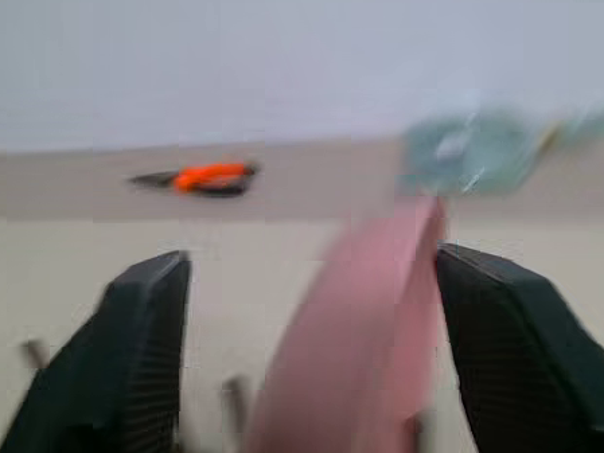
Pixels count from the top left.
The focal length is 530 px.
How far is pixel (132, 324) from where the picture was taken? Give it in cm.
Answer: 6.9 cm.
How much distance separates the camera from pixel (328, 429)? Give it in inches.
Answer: 3.5 in.
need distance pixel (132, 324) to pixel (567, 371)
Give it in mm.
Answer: 54 mm.
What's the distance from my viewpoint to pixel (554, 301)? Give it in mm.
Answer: 74 mm.
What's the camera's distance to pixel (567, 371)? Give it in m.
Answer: 0.064 m.
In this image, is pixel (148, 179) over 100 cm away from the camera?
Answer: No.
